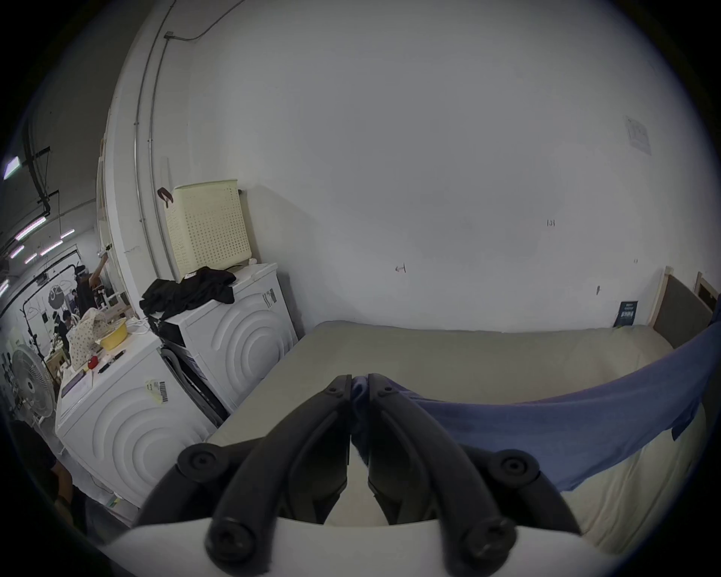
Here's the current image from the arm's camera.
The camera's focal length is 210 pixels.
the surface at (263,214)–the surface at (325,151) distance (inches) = 19
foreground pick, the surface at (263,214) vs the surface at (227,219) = surface at (227,219)
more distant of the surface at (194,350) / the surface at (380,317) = surface at (380,317)
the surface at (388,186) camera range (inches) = 30
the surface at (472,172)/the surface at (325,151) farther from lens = surface at (325,151)
